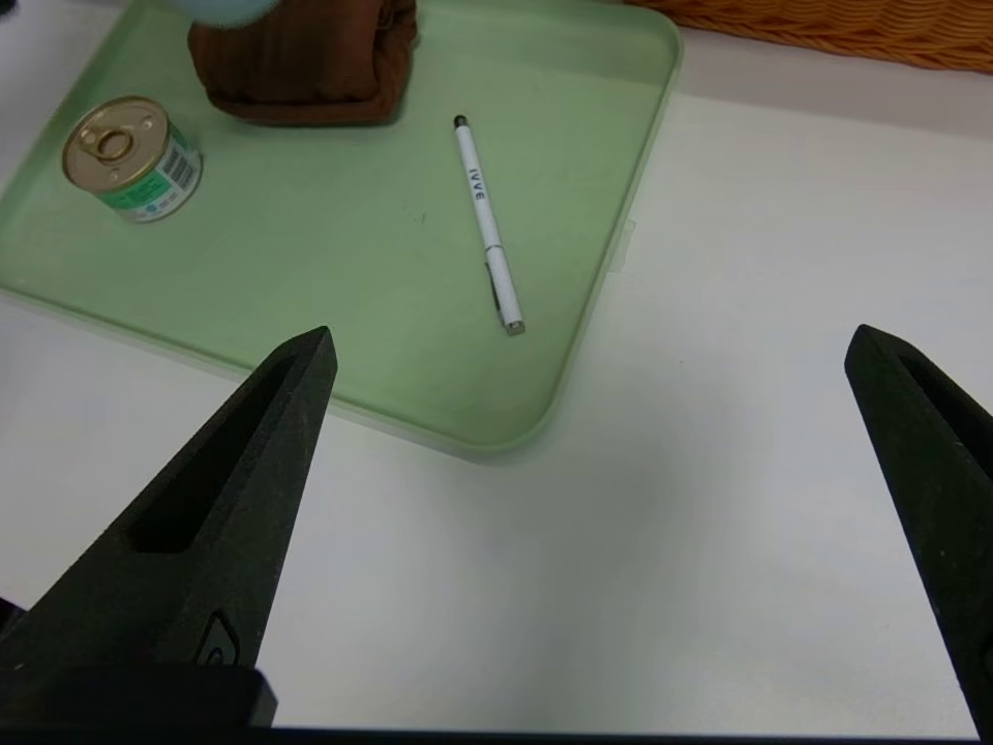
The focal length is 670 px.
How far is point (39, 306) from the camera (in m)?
0.389
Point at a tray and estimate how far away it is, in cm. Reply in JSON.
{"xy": [321, 236], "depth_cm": 37.0}
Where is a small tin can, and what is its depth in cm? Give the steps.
Position in the image: (132, 161)
Opposite edges: (80, 120), (192, 194)
Span in pixels = sqrt((192 - 80)^2 + (194 - 120)^2) = 134 px
True span ≈ 7.4 cm
Depth = focal length * true span / span in pixels = 670 * 7.4 / 134 = 37.0 cm
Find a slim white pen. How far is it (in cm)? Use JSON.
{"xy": [505, 293], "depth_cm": 32.8}
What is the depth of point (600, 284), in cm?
32.9
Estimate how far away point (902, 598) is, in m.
0.263
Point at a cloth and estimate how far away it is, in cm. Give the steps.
Position in the image: (306, 68)
Opposite edges: (193, 62), (410, 62)
Span in pixels = 410 - 193 = 217 px
True span ≈ 12.0 cm
Depth = focal length * true span / span in pixels = 670 * 12.0 / 217 = 37.1 cm
